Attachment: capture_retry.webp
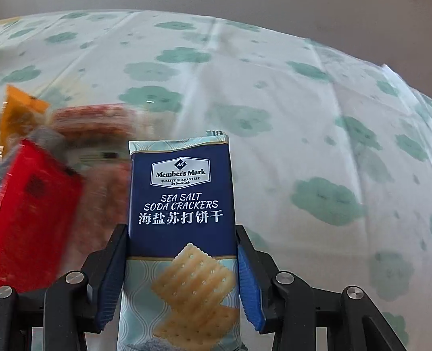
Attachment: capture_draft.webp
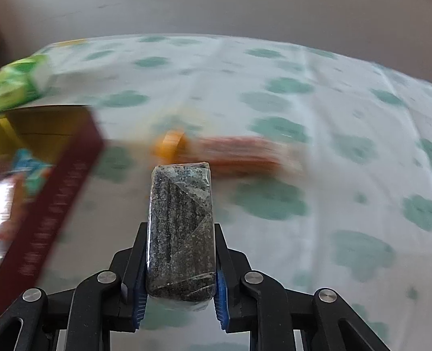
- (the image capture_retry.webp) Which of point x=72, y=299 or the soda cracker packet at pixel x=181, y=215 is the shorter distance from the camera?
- Point x=72, y=299
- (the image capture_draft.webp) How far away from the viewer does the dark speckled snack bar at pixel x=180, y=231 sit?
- 93 millimeters
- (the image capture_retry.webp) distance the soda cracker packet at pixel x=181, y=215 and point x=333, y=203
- 143 millimeters
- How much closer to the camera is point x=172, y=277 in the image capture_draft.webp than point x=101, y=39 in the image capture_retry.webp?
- 227 millimeters
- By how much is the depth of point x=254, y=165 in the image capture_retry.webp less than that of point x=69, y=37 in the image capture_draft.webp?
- 1018 millimeters
